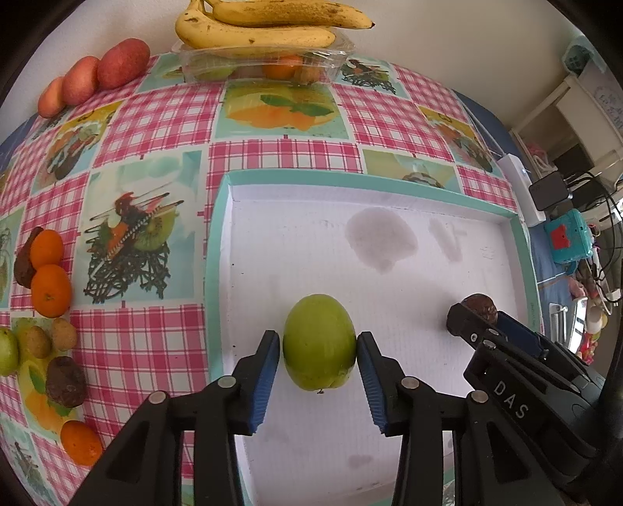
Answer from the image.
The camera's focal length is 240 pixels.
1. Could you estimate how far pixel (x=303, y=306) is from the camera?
Somewhere near 114 millimeters.
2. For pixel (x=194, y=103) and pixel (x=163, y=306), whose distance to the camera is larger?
The farther one is pixel (x=194, y=103).
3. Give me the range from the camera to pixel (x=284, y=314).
Close to 141 millimeters.
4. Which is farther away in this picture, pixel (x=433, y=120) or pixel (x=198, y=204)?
Farther: pixel (x=433, y=120)
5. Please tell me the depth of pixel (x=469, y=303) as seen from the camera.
Maybe 153 millimeters.
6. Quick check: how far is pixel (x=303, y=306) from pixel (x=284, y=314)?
Estimated: 31 millimeters.
